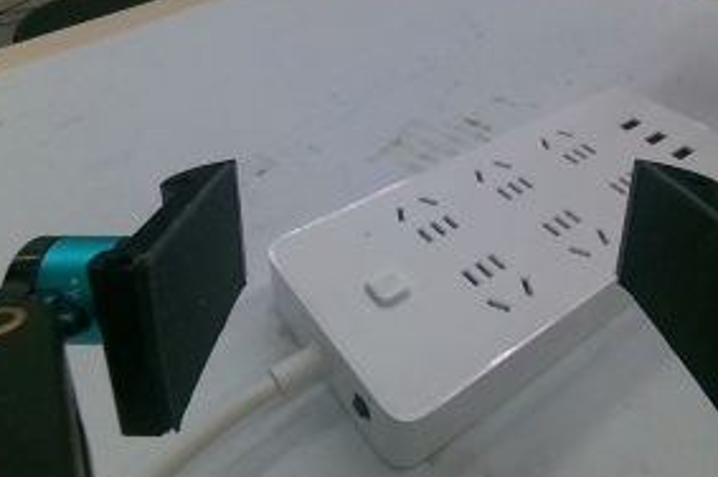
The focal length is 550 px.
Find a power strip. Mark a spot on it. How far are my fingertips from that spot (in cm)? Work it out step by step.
Where the fingertips would meet: at (430, 226), depth ≈ 11.4 cm
Power strip: at (445, 282), depth ≈ 19.1 cm
Forward = object depth - fingertip depth = 19.1 - 11.4 = 7.7 cm
Right of the fingertips ≈ 1.2 cm
Down from the fingertips ≈ 2.5 cm
Distance = sqrt(forward^2 + right^2 + down^2) = sqrt(7.7^2 + 1.2^2 + 2.5^2) = 8.2 cm
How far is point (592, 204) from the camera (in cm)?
22.3
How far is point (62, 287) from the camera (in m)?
0.076
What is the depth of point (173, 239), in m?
0.077
